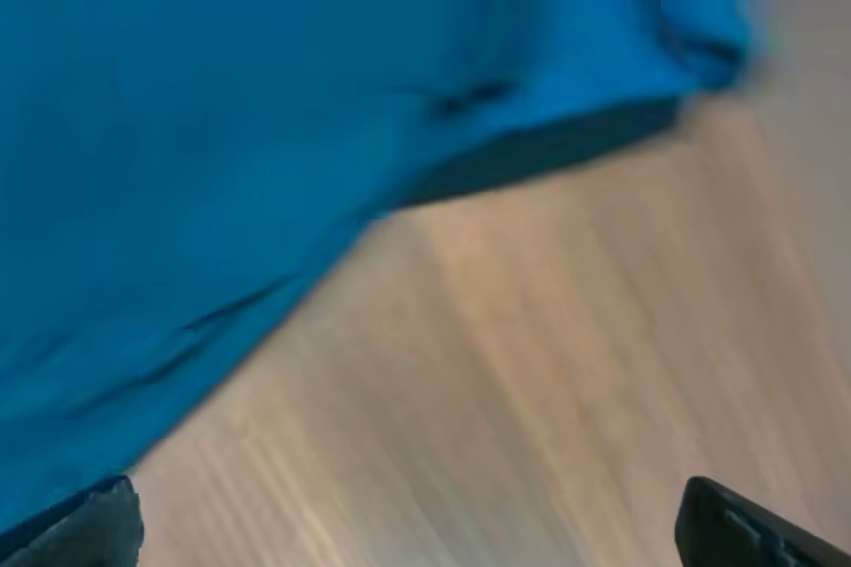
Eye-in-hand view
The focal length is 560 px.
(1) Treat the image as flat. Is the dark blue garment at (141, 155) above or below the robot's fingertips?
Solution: above
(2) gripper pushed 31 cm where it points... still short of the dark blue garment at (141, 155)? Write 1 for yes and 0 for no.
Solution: 0
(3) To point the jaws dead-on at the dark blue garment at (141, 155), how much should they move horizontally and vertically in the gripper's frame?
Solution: left: 12.0 cm / up: 2.6 cm
